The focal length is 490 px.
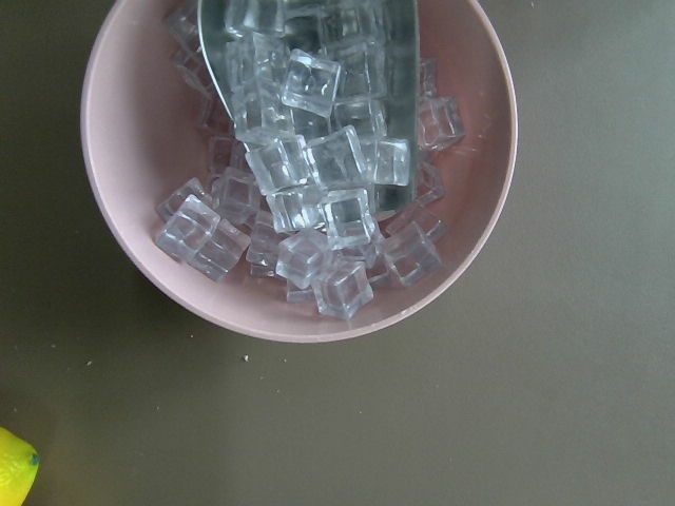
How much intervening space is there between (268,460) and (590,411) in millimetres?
225

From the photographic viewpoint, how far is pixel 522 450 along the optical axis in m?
0.337

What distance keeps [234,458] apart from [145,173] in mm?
191

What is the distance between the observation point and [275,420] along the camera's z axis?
1.056ft

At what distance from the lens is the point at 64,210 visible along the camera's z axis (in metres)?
0.308

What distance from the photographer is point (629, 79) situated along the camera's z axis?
339mm

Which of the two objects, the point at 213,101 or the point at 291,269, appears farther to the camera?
the point at 213,101

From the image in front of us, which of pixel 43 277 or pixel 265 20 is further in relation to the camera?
pixel 43 277

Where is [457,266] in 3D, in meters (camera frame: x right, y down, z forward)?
(0.057, 0.007, 0.233)

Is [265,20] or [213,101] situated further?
[213,101]

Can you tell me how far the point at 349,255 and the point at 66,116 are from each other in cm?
20.6

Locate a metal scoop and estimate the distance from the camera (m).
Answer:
[402, 62], 0.231 m

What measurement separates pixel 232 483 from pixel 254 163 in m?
0.215

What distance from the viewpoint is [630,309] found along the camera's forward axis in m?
0.342

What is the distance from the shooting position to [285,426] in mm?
323

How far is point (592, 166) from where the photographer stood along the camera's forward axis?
1.109ft

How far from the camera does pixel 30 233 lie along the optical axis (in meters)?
0.307

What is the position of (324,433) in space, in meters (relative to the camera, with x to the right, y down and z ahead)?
(-0.010, 0.122, 0.325)
